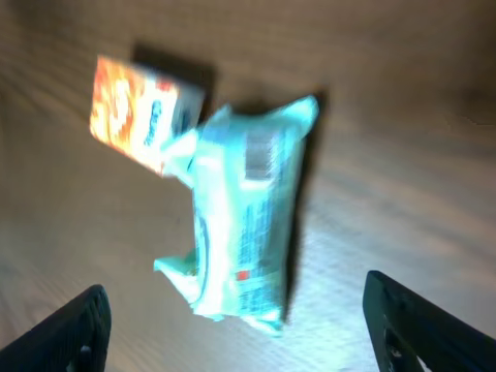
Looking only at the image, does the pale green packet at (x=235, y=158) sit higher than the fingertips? yes
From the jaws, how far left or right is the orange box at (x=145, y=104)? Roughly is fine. 5 cm to the left
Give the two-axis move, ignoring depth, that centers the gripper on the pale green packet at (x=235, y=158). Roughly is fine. 0 cm to the right / 2 cm up
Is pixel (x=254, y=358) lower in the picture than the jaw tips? yes
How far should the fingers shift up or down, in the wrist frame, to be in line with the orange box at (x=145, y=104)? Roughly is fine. 3 cm up
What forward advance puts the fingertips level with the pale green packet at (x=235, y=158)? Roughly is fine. 7 cm
